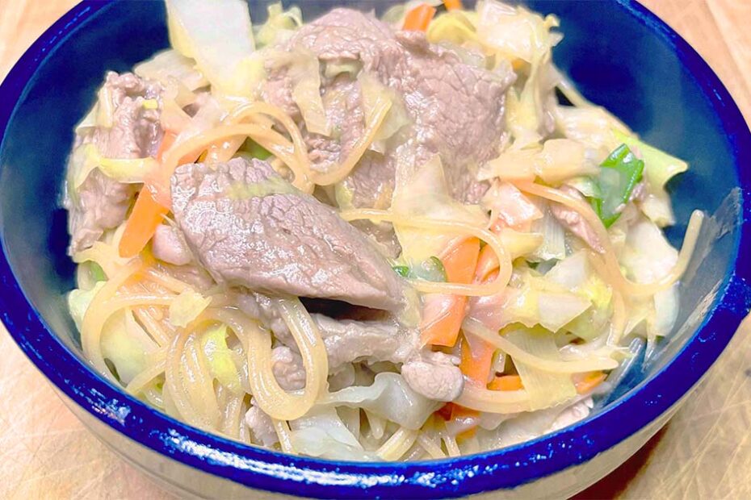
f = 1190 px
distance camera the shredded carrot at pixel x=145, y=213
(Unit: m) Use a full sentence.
The depth of the shredded carrot at pixel x=145, y=213 is 0.278 meters.
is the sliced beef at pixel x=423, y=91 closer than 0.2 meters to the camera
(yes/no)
no
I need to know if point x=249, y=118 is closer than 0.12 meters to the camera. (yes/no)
no
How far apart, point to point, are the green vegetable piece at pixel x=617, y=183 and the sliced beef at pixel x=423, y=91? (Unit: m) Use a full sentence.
The straight-line distance between the green vegetable piece at pixel x=617, y=183 and the sliced beef at pixel x=423, y=91 is 0.054 meters.
